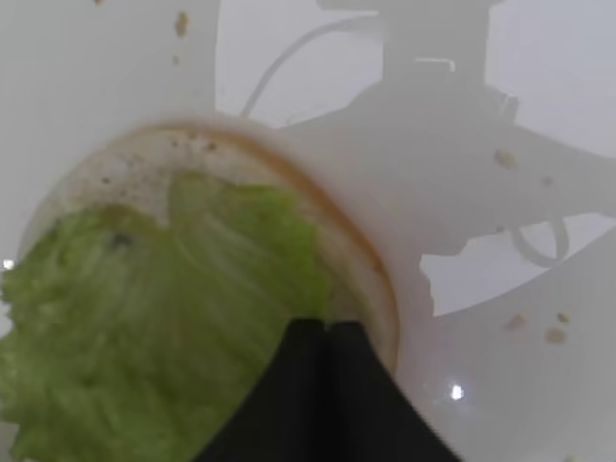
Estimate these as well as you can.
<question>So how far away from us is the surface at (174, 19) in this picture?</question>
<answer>Close to 141 millimetres.</answer>
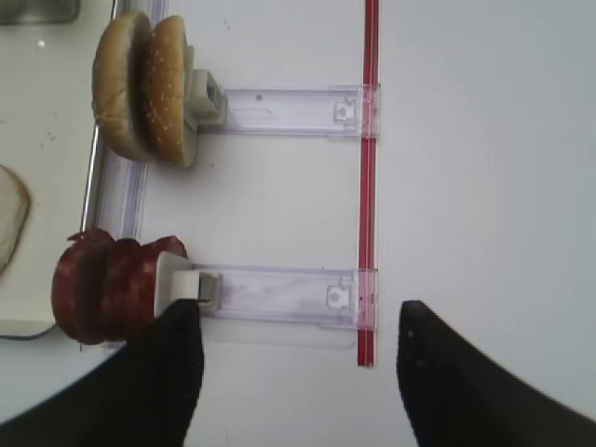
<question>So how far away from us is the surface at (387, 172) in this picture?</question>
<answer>Close to 310 millimetres.</answer>
